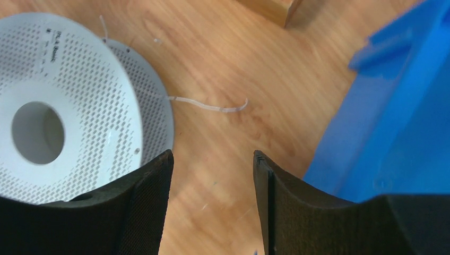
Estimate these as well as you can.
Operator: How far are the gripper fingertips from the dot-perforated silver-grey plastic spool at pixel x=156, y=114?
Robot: 0.119 m
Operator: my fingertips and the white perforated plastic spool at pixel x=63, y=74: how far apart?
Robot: 0.143 m
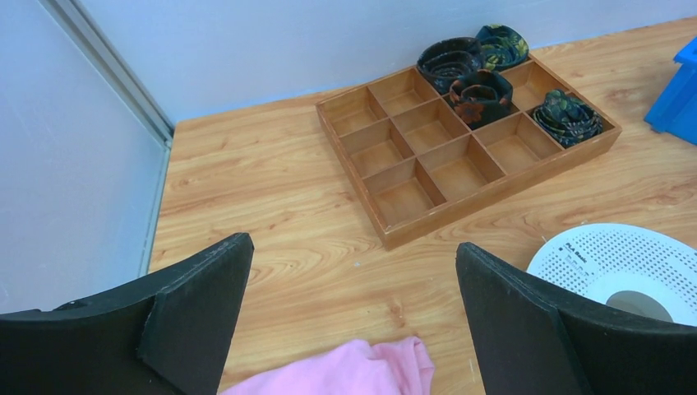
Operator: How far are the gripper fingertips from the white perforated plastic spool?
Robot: 0.329 m
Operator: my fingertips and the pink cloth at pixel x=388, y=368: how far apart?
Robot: 0.254 m
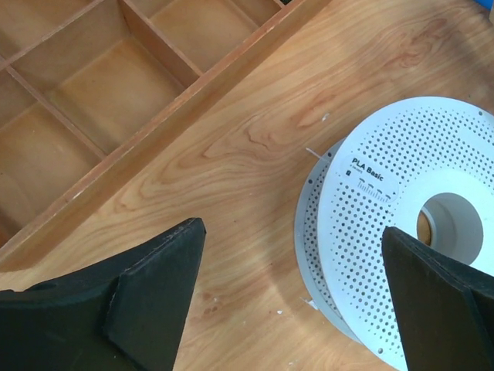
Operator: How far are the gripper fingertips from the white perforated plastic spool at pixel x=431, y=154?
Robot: 0.142 m
